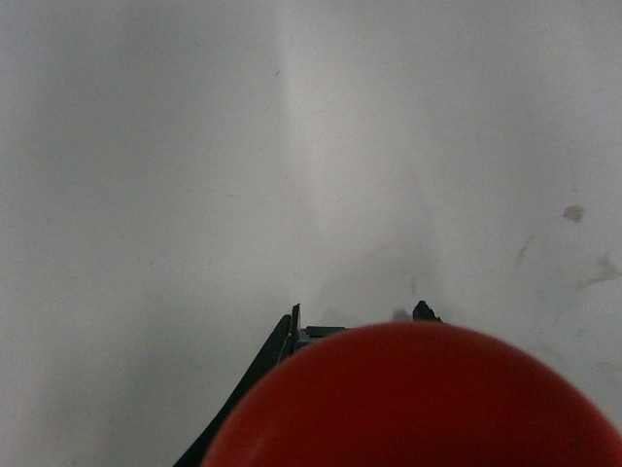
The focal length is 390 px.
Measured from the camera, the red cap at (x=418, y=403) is 6 centimetres away.
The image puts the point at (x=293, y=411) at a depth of 6 centimetres.
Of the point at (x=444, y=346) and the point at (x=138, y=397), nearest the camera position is the point at (x=444, y=346).
